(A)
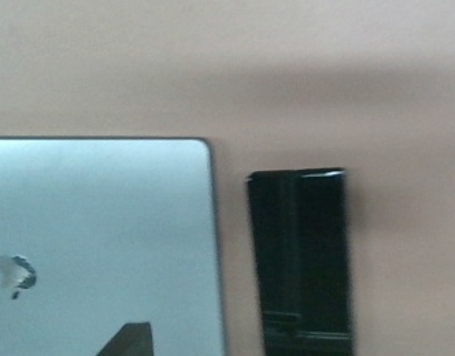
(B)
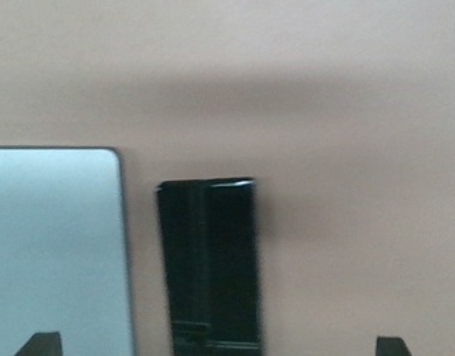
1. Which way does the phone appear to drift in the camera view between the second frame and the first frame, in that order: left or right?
right
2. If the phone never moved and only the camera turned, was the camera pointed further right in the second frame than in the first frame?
yes
